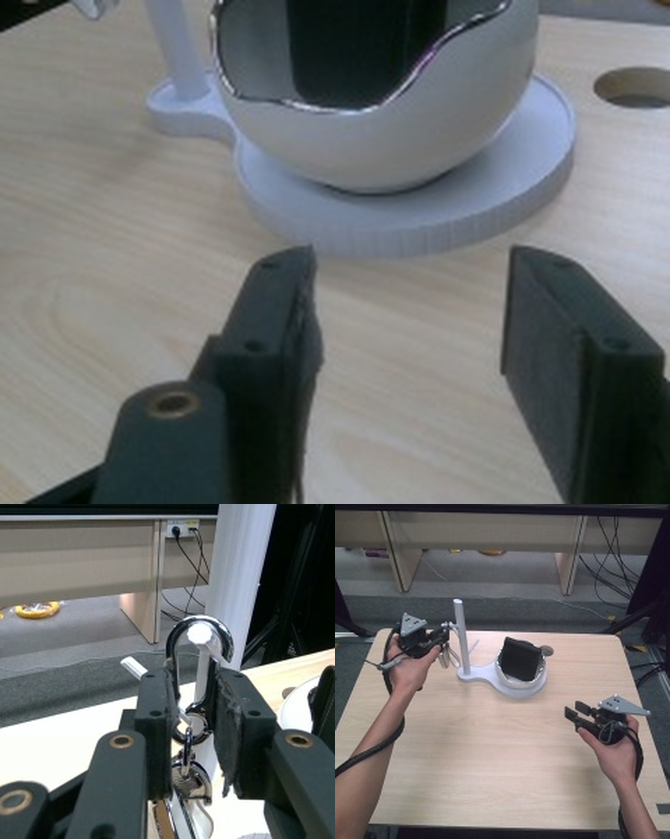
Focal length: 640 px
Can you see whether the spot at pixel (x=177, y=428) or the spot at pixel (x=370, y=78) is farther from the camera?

The spot at pixel (x=370, y=78).

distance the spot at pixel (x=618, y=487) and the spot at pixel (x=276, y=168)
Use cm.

About 24.9 cm.

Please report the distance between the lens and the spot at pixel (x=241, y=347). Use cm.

About 7.5 cm.

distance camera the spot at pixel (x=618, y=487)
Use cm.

About 7.6 cm.

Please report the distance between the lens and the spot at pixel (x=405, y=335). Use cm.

About 23.3 cm.

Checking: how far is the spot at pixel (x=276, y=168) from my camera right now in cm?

About 30.6 cm.

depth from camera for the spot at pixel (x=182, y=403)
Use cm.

About 7.0 cm.

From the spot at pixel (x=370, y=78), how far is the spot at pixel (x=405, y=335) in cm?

About 10.3 cm.

